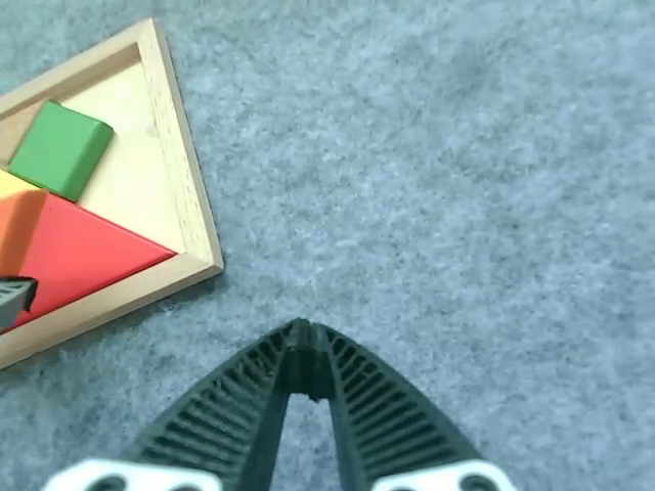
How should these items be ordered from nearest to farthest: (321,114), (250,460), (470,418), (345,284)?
(250,460) → (470,418) → (345,284) → (321,114)

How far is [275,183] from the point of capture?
0.173 m

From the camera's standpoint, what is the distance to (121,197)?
187 mm

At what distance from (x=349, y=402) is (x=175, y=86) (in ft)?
0.517

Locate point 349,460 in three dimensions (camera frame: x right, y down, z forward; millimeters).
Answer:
(2, 39, 84)

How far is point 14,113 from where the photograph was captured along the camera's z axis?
209 mm

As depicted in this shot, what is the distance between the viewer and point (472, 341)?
0.461 feet

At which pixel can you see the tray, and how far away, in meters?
[194, 239], 0.165 meters

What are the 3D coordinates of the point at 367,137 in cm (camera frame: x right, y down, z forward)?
(1.0, -4.0, 16.8)

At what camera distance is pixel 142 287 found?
164 millimetres

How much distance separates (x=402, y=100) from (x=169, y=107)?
93mm

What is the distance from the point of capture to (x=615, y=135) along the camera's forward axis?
146 millimetres

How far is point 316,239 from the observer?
0.162 meters

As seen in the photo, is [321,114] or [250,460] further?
[321,114]

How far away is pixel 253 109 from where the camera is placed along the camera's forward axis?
0.606 feet

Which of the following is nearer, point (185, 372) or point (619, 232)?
point (619, 232)

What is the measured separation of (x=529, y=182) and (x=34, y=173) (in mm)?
191
